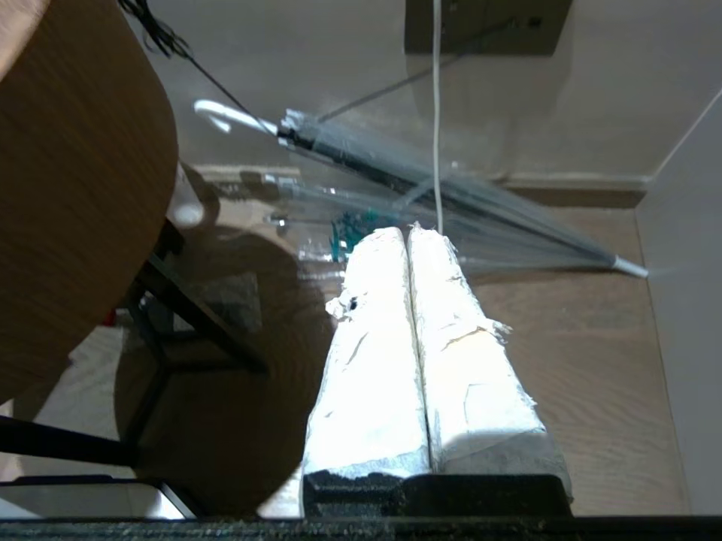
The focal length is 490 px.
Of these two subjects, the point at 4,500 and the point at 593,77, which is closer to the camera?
the point at 4,500

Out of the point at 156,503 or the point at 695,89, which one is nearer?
the point at 156,503

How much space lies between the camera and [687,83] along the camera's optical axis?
1.976ft

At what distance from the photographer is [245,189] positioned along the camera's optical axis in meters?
0.883

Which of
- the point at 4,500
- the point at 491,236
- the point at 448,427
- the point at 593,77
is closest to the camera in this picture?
the point at 448,427

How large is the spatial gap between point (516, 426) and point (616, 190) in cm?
84.6

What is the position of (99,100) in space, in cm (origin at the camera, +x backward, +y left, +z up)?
(-27.8, 15.1, 9.8)

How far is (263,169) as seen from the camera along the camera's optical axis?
2.753ft

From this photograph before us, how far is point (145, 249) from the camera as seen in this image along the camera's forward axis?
13.42 inches

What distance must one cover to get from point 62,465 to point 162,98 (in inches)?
22.66

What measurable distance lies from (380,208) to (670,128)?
42.4cm

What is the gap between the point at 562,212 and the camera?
84.2cm

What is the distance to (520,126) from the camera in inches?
27.48

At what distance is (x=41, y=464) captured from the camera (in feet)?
2.234

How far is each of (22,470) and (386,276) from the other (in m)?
0.806

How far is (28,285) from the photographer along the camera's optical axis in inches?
10.40

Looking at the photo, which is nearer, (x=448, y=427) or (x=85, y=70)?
(x=448, y=427)

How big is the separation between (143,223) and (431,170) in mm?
453

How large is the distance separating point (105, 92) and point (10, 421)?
35.5cm

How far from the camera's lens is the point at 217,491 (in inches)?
27.48

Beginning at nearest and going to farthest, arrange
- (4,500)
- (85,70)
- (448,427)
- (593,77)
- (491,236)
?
(448,427), (85,70), (4,500), (593,77), (491,236)

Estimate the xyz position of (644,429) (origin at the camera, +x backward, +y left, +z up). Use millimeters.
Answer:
(-692, -409, -230)

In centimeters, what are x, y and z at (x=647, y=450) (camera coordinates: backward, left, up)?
(-68.1, -40.7, -25.7)
